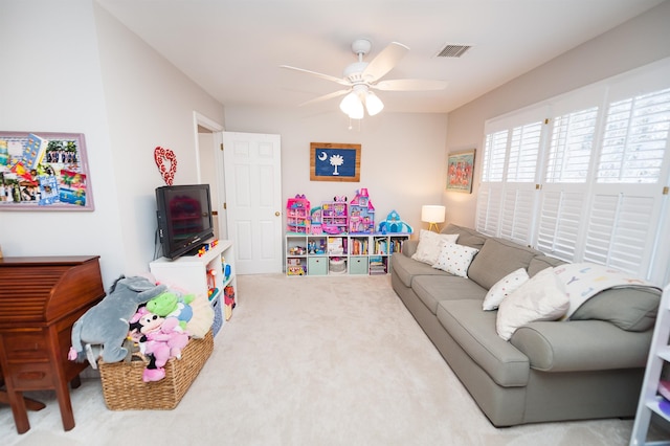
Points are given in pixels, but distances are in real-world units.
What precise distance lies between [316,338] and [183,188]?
5.95ft

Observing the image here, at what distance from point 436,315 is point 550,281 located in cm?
86

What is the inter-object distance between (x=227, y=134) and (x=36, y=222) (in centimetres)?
233

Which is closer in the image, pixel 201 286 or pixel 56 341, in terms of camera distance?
pixel 56 341

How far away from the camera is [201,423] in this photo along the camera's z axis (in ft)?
4.99

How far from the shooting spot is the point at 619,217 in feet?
5.72

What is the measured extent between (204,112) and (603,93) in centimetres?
377

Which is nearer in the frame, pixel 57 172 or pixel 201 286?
pixel 57 172

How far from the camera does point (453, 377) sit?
1898mm

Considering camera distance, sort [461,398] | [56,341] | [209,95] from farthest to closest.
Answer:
1. [209,95]
2. [461,398]
3. [56,341]

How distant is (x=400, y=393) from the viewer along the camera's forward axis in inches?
69.1

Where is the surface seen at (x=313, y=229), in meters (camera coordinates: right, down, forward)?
(-0.33, 0.10, 3.89)

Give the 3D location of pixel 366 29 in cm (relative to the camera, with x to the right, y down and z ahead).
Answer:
(23, -138, 182)

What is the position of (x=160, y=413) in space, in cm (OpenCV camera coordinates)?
(-109, 119, 159)

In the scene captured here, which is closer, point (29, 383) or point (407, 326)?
point (29, 383)

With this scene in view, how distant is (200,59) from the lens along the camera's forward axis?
2.30 meters

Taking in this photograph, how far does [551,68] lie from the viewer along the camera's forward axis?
2256 mm

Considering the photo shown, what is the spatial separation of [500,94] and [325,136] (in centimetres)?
231

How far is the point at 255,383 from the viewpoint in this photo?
1.83 meters

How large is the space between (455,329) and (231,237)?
10.5ft

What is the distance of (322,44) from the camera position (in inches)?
79.4

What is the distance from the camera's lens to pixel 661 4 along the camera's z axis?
155 cm

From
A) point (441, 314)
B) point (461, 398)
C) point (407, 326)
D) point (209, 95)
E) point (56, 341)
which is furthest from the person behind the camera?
point (209, 95)
